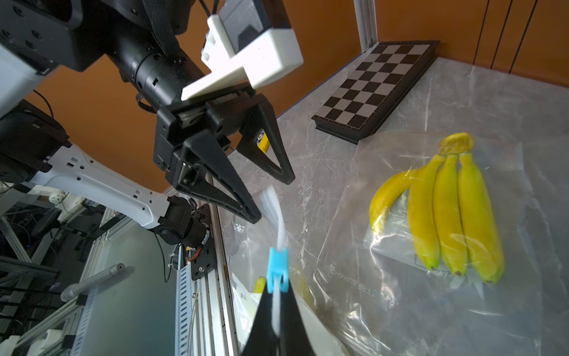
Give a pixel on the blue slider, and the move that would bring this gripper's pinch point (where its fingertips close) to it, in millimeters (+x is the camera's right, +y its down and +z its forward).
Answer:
[277, 267], offset (-1, -10, -2)

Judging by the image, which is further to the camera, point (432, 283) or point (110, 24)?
point (432, 283)

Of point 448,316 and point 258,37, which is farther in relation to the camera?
point 448,316

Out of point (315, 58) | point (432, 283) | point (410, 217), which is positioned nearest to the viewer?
point (432, 283)

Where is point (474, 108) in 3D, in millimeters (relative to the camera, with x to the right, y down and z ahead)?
(396, -122, 401)

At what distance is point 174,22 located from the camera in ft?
0.547

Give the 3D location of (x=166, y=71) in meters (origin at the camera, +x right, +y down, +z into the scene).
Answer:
(-0.100, -0.085, 0.178)

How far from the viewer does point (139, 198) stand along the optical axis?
412 mm

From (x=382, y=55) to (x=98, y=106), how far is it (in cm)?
81.2

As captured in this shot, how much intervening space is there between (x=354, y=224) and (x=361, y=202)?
45mm

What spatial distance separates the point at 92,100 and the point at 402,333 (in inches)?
32.77

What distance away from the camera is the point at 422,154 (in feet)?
1.312

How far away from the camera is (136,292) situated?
56.2 centimetres

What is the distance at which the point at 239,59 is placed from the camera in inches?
5.18

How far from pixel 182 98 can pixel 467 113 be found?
524 millimetres

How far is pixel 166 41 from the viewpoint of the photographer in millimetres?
174

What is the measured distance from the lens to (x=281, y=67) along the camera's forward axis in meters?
0.122

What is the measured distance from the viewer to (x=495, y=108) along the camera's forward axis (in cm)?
38.3
